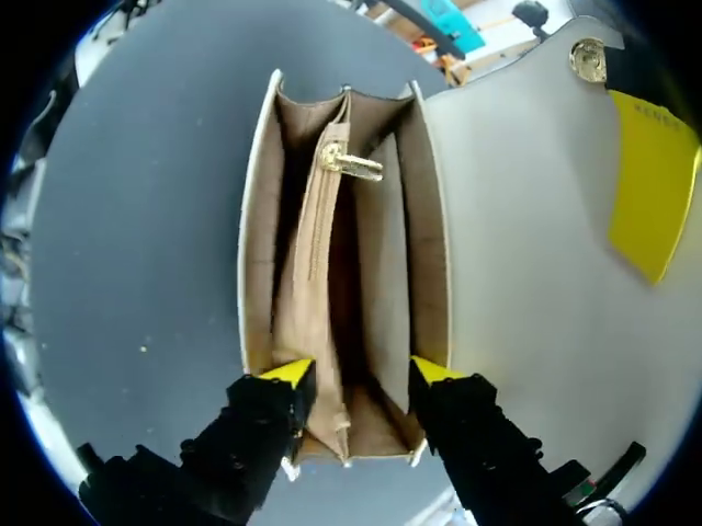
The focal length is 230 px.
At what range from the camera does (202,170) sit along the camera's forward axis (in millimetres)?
143

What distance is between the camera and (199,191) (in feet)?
0.468

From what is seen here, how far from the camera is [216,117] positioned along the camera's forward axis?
14.4 cm

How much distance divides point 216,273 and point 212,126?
0.132 meters

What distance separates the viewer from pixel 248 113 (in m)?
0.163

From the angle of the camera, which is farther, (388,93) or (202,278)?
(388,93)

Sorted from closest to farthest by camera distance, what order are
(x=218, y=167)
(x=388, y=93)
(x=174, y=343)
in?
(x=174, y=343)
(x=218, y=167)
(x=388, y=93)

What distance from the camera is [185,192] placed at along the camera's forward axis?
13.5cm

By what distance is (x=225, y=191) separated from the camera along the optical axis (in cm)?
15.7

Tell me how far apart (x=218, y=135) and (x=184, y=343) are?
0.573ft

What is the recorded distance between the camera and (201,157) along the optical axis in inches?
5.54

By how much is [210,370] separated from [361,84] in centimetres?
38.6

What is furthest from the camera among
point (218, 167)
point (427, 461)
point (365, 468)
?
point (427, 461)

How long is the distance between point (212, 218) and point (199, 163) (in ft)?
0.167

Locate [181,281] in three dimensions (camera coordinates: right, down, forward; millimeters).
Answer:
(-134, 6, 135)

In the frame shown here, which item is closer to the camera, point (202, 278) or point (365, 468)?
point (202, 278)

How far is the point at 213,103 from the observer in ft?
0.457

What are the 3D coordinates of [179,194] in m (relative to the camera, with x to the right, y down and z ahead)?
(-0.142, -0.061, 0.132)

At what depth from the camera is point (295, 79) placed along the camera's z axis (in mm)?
192

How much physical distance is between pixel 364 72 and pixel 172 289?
1.234 feet

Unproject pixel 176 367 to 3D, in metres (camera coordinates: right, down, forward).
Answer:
(-0.143, 0.073, 0.124)
